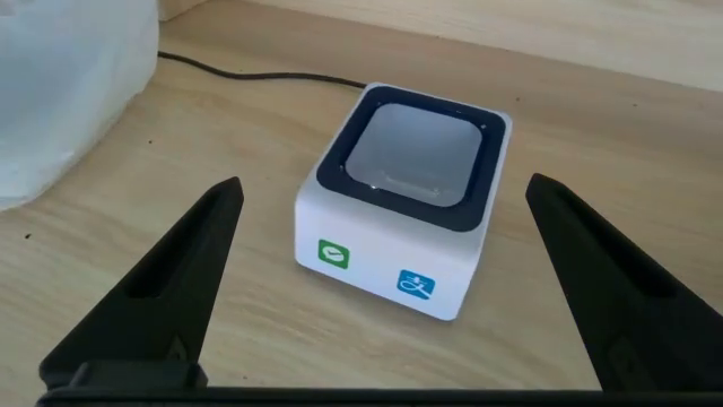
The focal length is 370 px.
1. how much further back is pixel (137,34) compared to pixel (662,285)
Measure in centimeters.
About 19.8 cm further away.
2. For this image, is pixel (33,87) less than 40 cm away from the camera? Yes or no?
Yes.
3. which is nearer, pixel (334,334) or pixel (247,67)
pixel (334,334)
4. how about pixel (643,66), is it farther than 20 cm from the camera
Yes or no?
Yes.
